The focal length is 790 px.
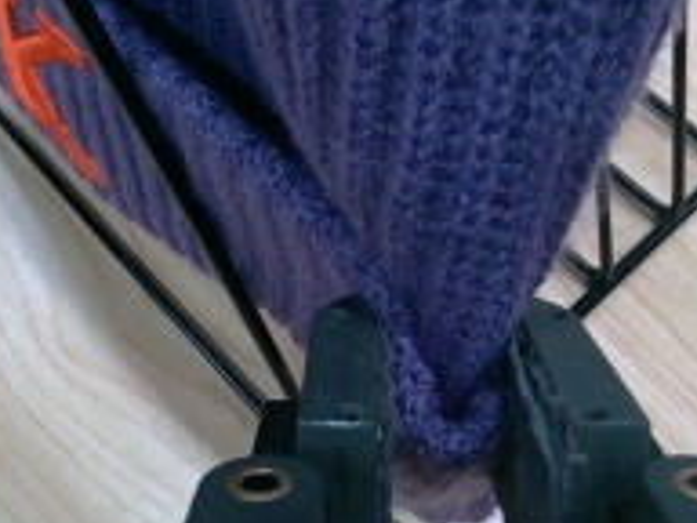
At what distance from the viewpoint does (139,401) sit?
20.1 cm

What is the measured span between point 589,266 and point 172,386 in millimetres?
117

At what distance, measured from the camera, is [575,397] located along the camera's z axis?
0.073m

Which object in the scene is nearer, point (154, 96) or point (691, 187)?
point (154, 96)

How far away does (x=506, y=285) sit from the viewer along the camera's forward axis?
0.252 ft

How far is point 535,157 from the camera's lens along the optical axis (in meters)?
0.068

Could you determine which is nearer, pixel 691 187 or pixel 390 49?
pixel 390 49

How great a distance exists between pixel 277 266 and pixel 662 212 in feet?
0.525

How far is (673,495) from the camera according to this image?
2.48 inches

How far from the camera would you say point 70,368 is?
0.205 meters

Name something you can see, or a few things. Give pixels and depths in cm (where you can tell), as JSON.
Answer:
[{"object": "knit", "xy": [441, 401], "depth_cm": 8.5}, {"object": "rack", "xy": [673, 147]}]

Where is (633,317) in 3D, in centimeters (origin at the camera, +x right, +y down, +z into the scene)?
(7.9, 1.6, 21.5)

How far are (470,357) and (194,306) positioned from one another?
5.57 inches

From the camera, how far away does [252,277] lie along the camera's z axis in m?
0.118

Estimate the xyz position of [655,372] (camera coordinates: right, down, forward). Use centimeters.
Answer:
(8.2, 3.0, 20.8)

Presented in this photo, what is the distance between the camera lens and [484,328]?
0.263 ft

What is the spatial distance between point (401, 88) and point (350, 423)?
2.9cm

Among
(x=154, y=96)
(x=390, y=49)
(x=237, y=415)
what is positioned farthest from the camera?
(x=237, y=415)
